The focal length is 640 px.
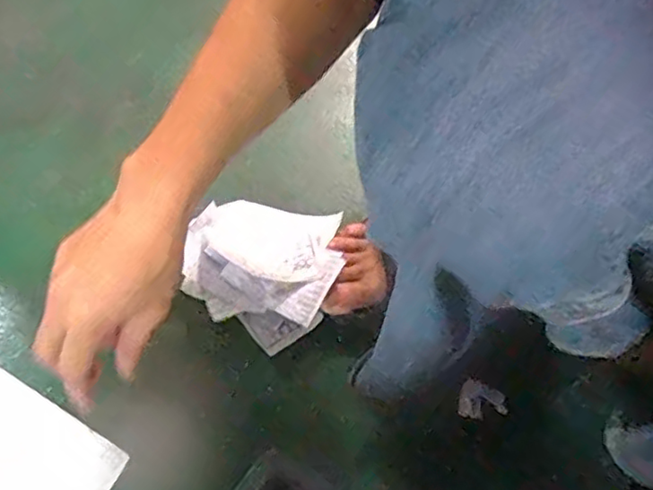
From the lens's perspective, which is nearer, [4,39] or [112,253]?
[112,253]

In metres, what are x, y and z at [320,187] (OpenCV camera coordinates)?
(-0.006, -0.055, 0.611)

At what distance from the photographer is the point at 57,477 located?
1.616ft

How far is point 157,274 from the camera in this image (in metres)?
0.362

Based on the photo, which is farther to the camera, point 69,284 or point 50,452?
point 50,452

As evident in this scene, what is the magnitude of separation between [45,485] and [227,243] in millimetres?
234

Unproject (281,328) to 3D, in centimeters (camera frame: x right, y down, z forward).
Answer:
(-3.9, 7.2, 54.7)

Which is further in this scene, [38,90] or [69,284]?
[38,90]

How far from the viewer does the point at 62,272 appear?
1.189ft

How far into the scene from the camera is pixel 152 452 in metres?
0.502

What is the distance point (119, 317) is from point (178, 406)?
0.180 m

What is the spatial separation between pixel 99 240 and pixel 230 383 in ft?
0.704

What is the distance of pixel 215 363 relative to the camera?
20.96 inches

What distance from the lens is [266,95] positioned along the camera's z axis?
379 millimetres

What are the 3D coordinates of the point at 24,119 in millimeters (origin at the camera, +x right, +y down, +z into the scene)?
(-408, -169, 855)

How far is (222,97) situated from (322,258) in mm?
198

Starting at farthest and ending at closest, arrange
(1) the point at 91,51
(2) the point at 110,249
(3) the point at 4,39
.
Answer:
1. (1) the point at 91,51
2. (3) the point at 4,39
3. (2) the point at 110,249

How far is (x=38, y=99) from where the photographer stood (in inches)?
33.89

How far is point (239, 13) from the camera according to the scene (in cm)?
37.2

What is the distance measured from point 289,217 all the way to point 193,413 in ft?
0.605

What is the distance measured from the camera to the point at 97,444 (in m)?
0.500

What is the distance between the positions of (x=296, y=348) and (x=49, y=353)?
0.719ft

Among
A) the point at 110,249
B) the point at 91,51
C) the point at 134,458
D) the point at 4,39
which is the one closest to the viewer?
the point at 110,249
